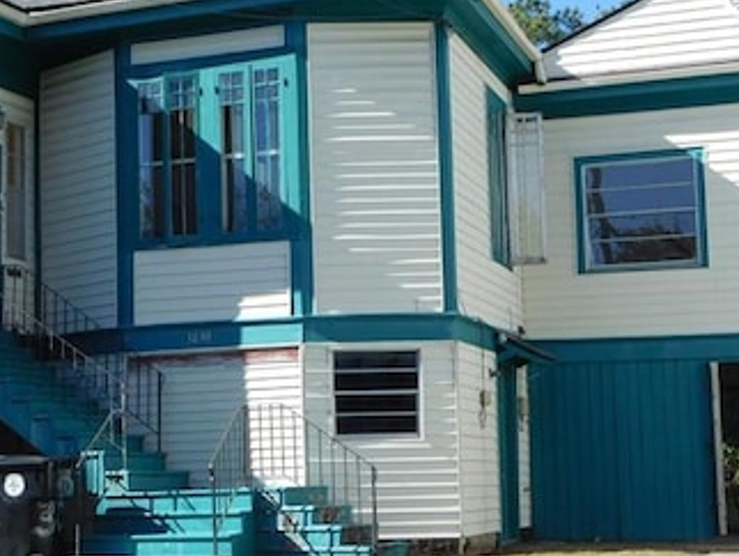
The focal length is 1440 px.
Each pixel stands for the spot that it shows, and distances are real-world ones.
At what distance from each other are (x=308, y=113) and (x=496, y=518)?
5155 mm

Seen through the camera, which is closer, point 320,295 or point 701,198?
point 320,295

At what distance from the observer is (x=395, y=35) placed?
16.1m

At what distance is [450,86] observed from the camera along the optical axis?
1630cm

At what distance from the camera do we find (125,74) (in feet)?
54.6

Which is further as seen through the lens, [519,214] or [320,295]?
[519,214]

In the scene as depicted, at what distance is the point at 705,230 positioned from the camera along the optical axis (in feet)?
62.4

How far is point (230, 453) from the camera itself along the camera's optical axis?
1551 cm

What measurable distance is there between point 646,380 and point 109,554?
8.02 m

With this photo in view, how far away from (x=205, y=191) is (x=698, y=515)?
25.0 ft

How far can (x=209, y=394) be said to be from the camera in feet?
51.9

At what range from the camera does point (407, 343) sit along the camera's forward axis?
15.7 metres

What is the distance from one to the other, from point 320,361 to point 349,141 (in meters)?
2.46

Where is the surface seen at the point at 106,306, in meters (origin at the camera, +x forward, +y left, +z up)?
(16.41, 3.02, -0.33)

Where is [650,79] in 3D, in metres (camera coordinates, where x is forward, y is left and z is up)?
(19.07, -3.61, 2.56)

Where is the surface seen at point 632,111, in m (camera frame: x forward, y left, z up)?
(19.44, -3.44, 2.19)

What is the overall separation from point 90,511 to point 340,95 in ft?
17.4

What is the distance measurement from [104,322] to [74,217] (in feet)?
4.73

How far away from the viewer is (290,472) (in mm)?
15365

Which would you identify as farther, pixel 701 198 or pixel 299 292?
pixel 701 198

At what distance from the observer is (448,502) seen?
15.6 metres
